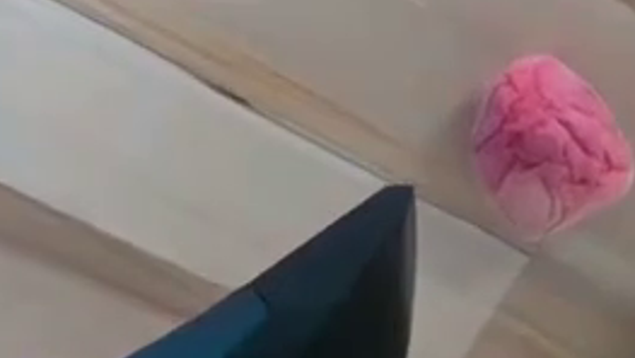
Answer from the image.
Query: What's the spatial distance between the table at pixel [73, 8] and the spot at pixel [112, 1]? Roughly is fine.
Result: About 7 mm.
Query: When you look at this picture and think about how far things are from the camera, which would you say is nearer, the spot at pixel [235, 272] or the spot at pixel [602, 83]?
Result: The spot at pixel [602, 83].
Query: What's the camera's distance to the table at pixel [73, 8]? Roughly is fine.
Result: About 150 mm.
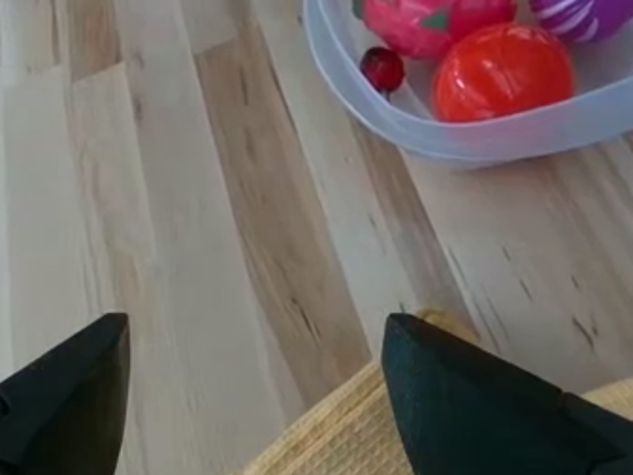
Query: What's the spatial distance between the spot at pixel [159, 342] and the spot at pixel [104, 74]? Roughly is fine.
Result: About 188 mm.
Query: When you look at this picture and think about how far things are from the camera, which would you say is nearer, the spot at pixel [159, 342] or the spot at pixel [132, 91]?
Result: The spot at pixel [159, 342].
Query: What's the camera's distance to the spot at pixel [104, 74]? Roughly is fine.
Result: About 378 mm.
